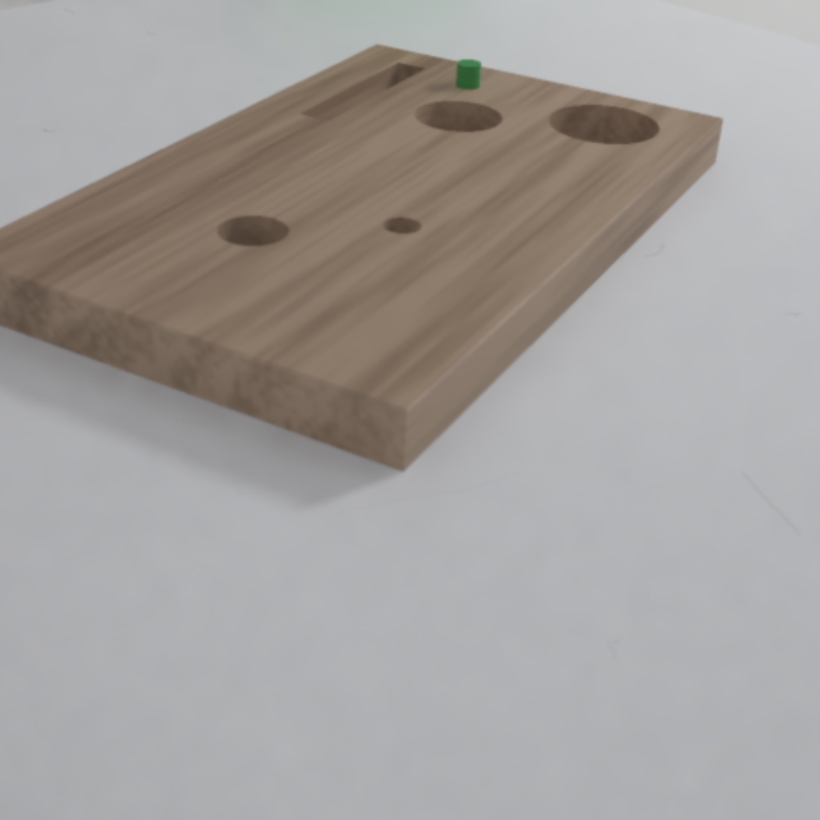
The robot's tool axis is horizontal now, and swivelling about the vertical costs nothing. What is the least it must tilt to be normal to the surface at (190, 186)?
90 deg.

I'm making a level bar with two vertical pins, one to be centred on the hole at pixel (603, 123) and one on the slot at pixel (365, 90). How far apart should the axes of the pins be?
0.061 m.

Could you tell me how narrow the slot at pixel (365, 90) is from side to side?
0.009 m.

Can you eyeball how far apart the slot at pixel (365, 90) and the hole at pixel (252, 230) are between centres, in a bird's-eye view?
0.089 m.

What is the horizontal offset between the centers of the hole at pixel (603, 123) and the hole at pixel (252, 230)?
0.105 m.

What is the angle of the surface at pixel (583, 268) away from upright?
0 deg.

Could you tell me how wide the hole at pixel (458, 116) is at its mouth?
0.022 m.

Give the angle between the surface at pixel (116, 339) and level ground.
90 deg.

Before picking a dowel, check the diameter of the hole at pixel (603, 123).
0.027 m.

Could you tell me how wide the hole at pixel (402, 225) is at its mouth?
0.008 m.

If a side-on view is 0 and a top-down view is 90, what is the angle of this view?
33 deg.

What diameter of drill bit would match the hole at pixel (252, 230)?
0.014 m.

